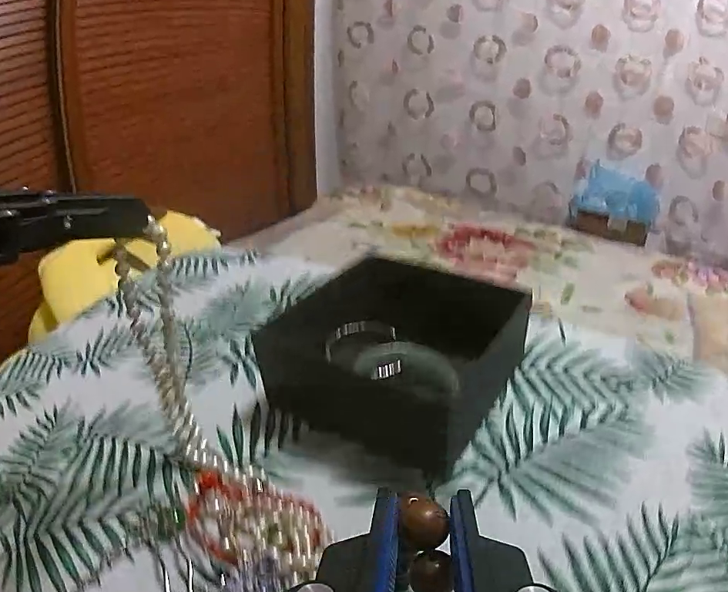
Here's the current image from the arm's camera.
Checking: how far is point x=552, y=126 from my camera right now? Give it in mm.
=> ~1888 millimeters
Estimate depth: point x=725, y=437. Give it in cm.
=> ~23.4 centimeters
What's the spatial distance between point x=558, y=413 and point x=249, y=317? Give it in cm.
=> ~25.9 centimeters
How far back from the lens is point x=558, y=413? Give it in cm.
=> ~27.0 centimeters
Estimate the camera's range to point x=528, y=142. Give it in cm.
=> ~197.0 centimeters
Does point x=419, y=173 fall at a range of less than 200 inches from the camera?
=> Yes
